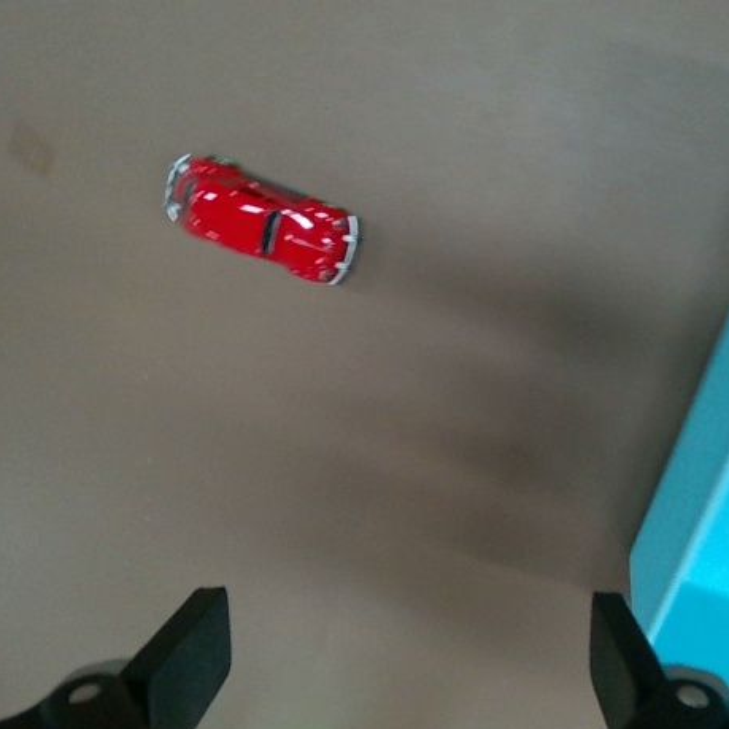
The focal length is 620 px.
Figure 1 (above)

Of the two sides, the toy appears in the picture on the left.
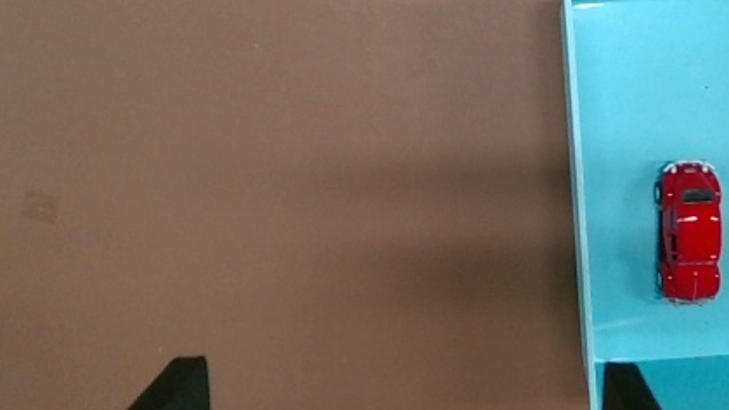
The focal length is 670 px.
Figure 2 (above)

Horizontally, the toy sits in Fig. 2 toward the right.
